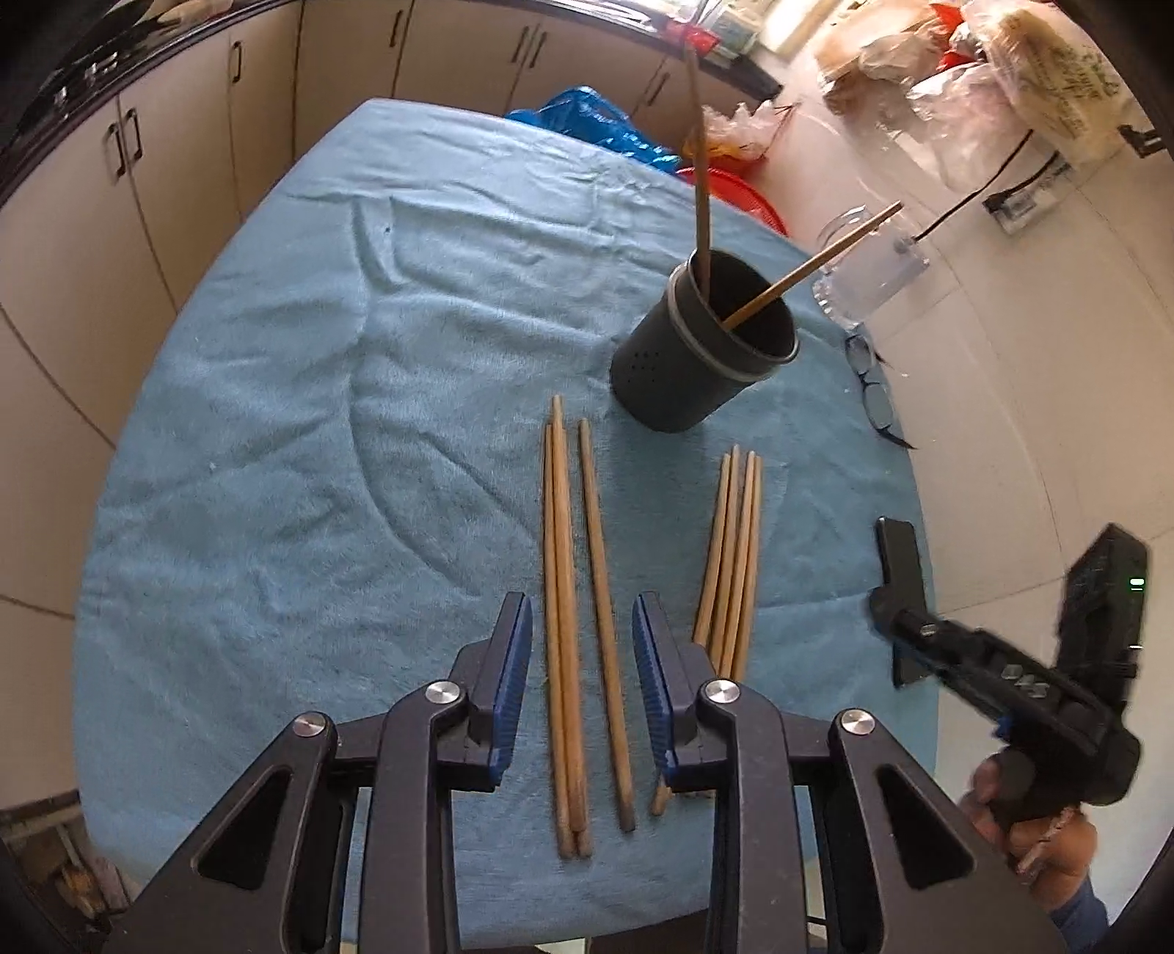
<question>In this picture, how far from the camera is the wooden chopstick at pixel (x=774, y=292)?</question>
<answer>0.237 m</answer>
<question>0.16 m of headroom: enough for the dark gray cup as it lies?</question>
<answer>Yes</answer>
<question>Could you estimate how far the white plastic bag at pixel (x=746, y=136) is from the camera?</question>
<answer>0.837 m</answer>
